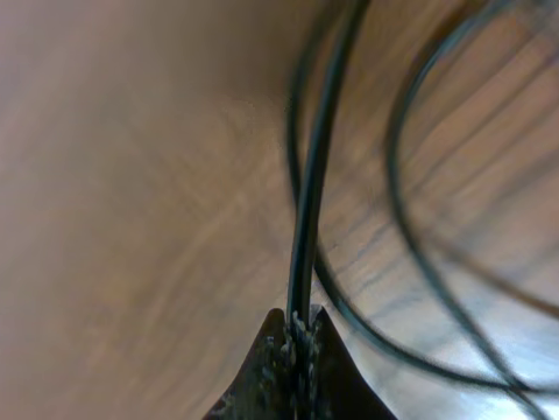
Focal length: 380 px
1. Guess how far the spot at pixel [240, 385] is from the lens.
61 millimeters
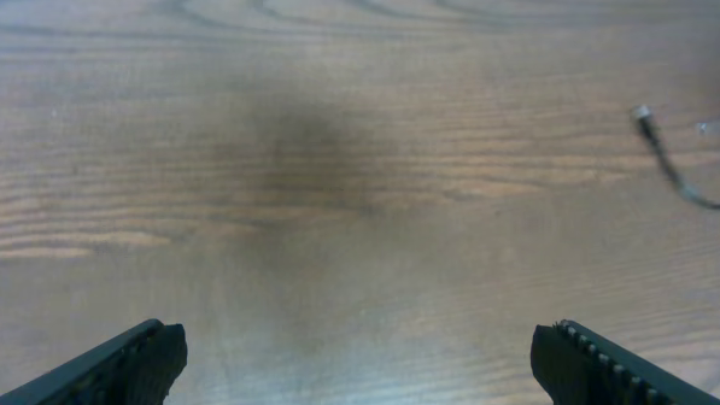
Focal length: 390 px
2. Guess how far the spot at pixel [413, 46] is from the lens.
421 millimeters
